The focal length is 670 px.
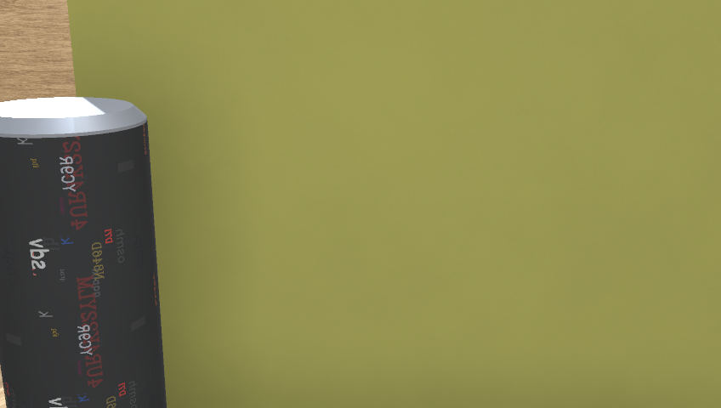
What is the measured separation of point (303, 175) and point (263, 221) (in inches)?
0.95

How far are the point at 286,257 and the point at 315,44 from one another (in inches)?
3.22

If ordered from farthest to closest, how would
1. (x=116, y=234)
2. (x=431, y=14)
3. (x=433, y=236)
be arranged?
1. (x=433, y=236)
2. (x=431, y=14)
3. (x=116, y=234)

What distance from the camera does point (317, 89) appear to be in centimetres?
24.0

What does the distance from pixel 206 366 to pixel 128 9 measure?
0.467 feet

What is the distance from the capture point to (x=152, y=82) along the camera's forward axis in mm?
243

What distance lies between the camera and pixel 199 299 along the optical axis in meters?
0.266

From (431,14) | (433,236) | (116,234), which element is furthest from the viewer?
(433,236)

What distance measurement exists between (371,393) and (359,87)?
0.125m

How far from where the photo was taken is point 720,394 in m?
0.266

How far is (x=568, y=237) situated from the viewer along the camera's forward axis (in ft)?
0.823

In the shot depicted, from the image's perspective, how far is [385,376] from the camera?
0.272 meters

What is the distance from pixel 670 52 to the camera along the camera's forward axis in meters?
0.230

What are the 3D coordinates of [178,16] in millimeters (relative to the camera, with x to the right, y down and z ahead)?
(-64, -66, 235)

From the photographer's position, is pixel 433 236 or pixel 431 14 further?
pixel 433 236

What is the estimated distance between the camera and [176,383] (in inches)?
10.95

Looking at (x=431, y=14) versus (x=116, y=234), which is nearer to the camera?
(x=116, y=234)

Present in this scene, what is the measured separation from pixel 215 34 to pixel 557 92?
0.123 metres

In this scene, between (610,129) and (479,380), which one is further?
(479,380)

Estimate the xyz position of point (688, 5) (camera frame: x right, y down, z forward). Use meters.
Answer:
(0.111, -0.067, 0.225)

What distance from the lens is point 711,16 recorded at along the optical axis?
22.6 cm

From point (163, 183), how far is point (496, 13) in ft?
0.449

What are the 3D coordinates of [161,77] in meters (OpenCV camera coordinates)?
(-0.072, -0.046, 0.242)
